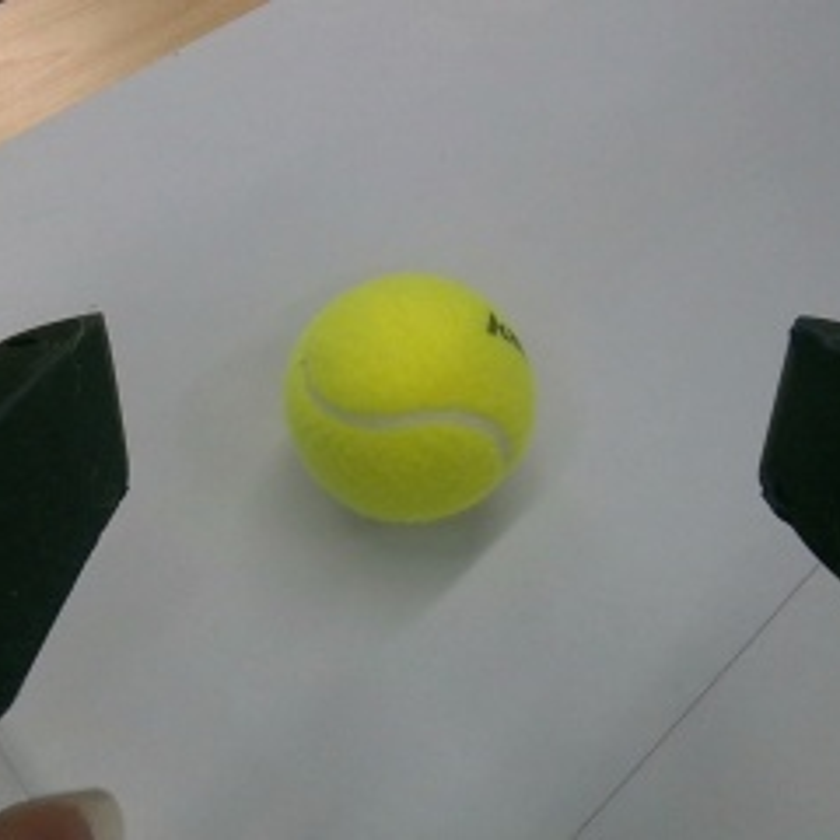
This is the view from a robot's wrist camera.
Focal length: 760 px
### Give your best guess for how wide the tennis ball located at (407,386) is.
It's about 6.1 cm across.

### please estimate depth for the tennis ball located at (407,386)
It's about 17.4 cm away.

